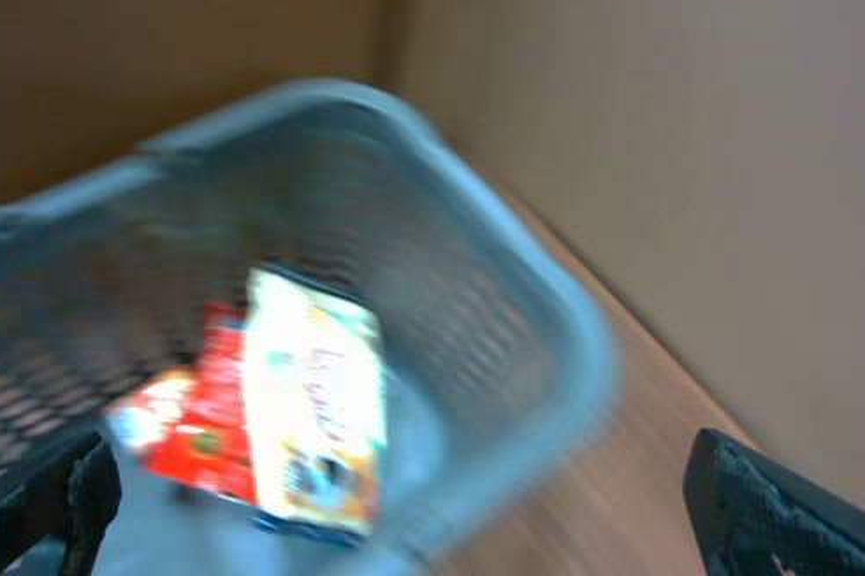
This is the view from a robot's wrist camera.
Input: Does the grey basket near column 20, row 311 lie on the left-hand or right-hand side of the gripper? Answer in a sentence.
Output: In this image, the grey basket near column 20, row 311 sits on the gripper's left.
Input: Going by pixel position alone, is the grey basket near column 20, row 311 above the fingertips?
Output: Yes.
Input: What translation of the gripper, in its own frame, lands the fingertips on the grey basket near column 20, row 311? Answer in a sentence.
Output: Using the gripper's own axes, the move from the fingertips to the grey basket near column 20, row 311 is 0.255 metres left, 0.124 metres down and 0.253 metres forward.
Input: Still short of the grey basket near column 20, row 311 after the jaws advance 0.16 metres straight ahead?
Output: Yes
